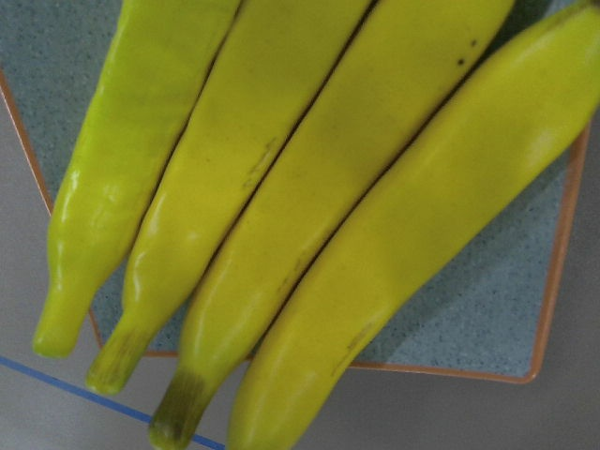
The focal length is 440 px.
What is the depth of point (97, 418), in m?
0.365
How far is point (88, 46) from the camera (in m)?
0.166
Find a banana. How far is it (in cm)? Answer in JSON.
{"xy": [526, 103], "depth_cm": 12.5}
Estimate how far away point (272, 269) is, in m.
0.167
